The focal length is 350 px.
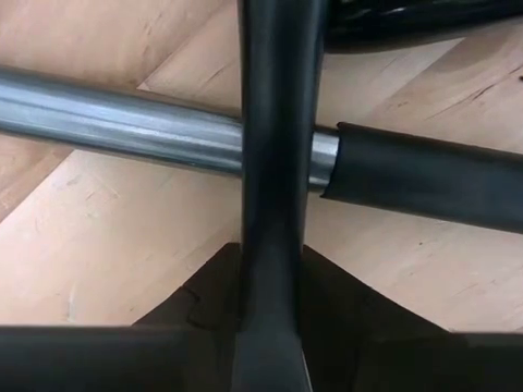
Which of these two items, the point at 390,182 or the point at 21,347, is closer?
the point at 21,347

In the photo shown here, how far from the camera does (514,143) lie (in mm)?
99

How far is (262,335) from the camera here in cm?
9.0

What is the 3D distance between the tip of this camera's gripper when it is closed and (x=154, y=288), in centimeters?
3.9

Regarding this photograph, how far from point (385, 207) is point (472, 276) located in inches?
1.78

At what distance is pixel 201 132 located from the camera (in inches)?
3.39

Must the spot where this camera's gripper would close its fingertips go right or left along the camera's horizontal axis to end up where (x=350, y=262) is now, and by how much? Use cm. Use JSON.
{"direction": "right", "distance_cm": 2.4}

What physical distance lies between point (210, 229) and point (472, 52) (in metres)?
0.08

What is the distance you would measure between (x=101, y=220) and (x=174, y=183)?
0.03 m

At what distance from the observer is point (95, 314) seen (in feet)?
0.37

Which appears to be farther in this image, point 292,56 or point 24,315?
point 24,315

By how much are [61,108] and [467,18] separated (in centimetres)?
9.3

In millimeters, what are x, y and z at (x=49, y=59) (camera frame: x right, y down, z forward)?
(-57, -37, 91)

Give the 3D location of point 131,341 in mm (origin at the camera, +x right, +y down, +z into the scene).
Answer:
(-13, 14, 34)

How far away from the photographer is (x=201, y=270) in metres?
0.08

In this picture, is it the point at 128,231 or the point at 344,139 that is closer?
the point at 344,139

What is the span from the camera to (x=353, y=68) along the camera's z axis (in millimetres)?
93

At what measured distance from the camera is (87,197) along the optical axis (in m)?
0.10

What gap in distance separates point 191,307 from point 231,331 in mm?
17

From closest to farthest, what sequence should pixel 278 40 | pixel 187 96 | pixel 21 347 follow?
pixel 21 347, pixel 278 40, pixel 187 96

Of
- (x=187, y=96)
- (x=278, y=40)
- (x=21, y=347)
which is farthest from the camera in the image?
(x=187, y=96)

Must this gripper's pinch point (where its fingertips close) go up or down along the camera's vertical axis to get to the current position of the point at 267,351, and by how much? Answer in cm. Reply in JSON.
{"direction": "down", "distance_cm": 2.1}

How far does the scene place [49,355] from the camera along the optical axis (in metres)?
0.03

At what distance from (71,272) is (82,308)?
0.044ft

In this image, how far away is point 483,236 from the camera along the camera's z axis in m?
0.11

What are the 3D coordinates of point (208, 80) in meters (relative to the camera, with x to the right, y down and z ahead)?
(-0.014, -0.031, 0.093)

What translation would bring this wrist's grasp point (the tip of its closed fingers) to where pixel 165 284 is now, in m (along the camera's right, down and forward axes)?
(-0.034, 0.009, 0.001)
